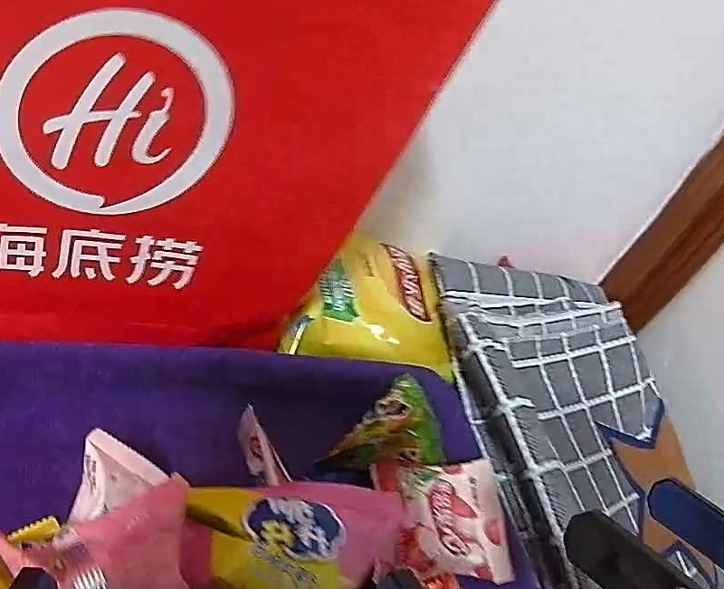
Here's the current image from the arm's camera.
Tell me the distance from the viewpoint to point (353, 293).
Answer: ~14 in.
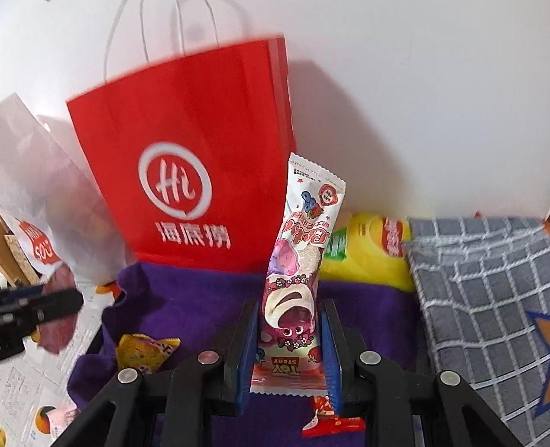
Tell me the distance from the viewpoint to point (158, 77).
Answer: ~7 in.
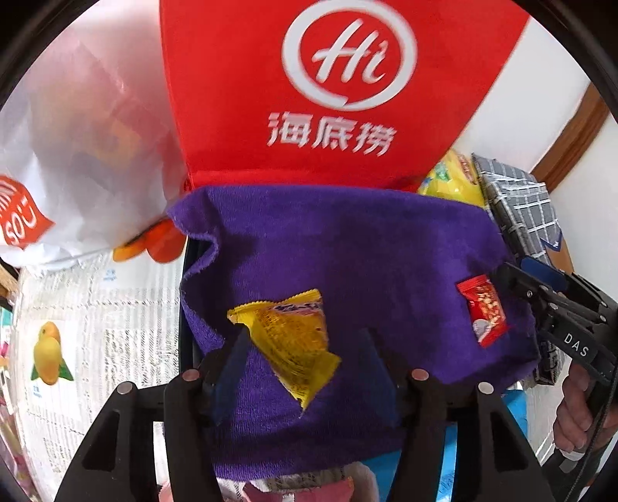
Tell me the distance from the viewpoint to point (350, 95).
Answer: ~5 in.
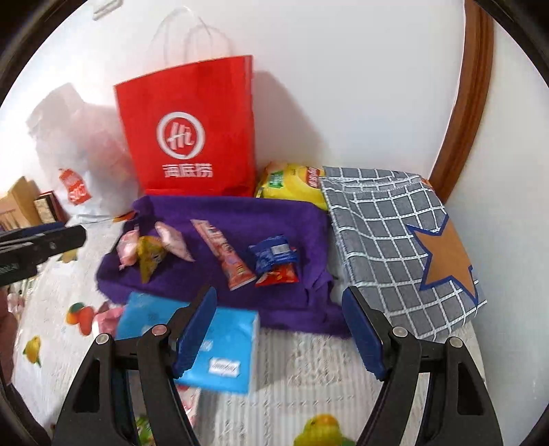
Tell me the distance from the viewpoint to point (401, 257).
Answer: ~12 in.
